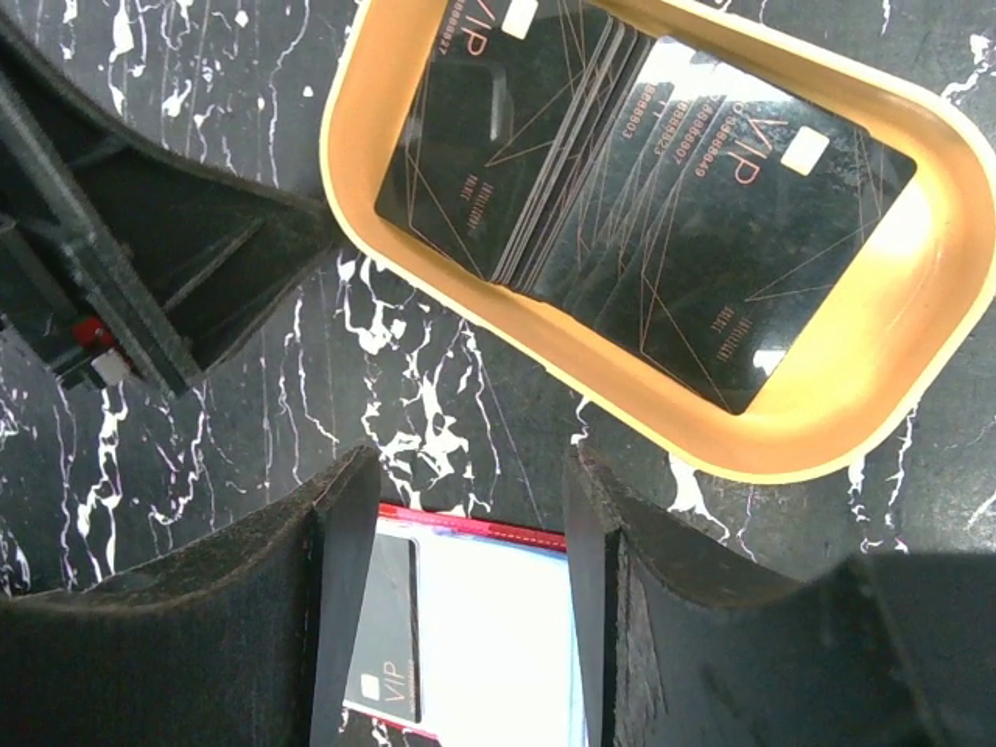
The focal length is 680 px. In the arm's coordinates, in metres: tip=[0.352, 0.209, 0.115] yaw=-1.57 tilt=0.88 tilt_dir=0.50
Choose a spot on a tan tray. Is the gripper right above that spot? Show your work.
Tan tray: pixel (901, 310)
Going straight down, the gripper lands at: (615, 398)
Gap right in the image ≈ 0.085 m
Gap up in the image ≈ 0.031 m
Image right, in the arm's axes = (cos(yaw), sin(yaw)) = (cos(-1.57), sin(-1.57)) = (0.001, -1.000)
Image up, in the arm's axes = (-sin(yaw), cos(yaw)) = (1.000, 0.001)
Move = gap right · image right + gap up · image up = 0.085 · (0.001, -1.000) + 0.031 · (1.000, 0.001) = (0.031, -0.085) m
New position = tip + move = (0.352, 0.209) + (0.031, -0.085) = (0.383, 0.124) m
Length of the move = √(0.031² + (-0.085)²) = 0.090 m
Lined up (within 0.02 m)? 0.090 ≥ 0.02, so no
